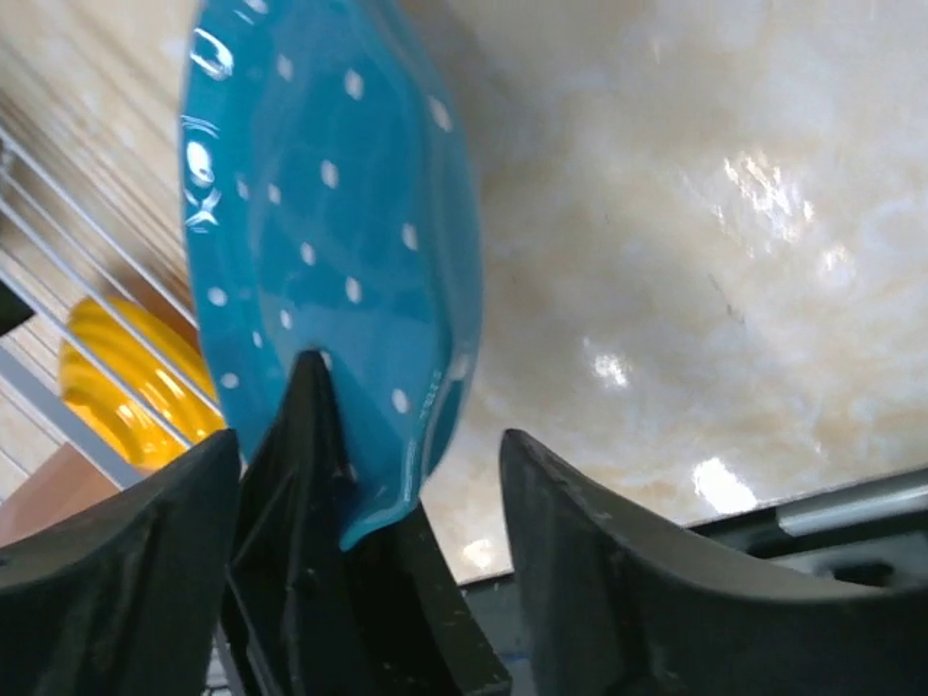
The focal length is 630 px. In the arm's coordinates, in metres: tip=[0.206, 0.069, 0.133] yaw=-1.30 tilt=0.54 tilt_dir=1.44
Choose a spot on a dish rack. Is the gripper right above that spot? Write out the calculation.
Dish rack: pixel (31, 196)
Spot straight below the gripper: (403, 397)
Offset right in the image ≈ -0.304 m
Offset up in the image ≈ -0.054 m (measured parallel to the ground, though from here the point appears above the landing spot)
Image right, in the arm's axes = (cos(yaw), sin(yaw)) = (cos(-1.30), sin(-1.30)) = (0.267, -0.964)
Image up, in the arm's axes = (-sin(yaw), cos(yaw)) = (0.964, 0.267)
Move = offset right × image right + offset up × image up = -0.304 × (0.267, -0.964) + (-0.054) × (0.964, 0.267) = (-0.133, 0.279) m
Target = tip + move = (0.206, 0.069) + (-0.133, 0.279) = (0.073, 0.348) m
Length of the move = √((-0.133)² + 0.279²) = 0.309 m
Lined up (within 0.02 m)? 0.309 ≥ 0.02, so no
